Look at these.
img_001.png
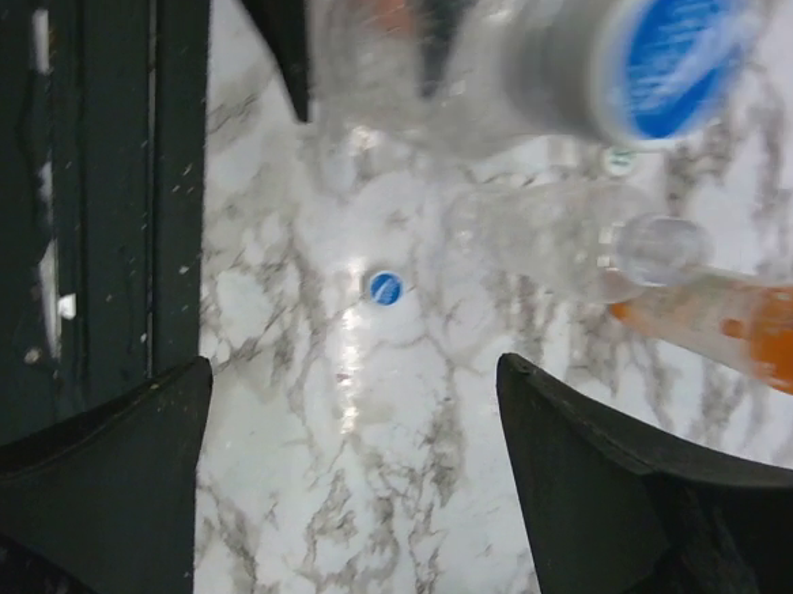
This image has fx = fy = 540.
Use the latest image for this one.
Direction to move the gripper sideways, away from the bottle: left.
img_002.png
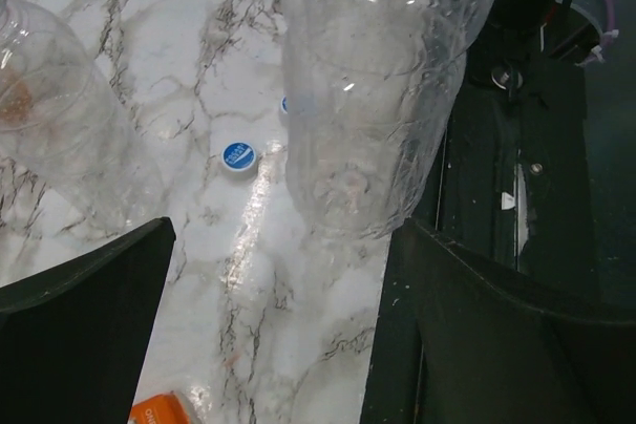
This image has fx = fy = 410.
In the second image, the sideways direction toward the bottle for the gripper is left.
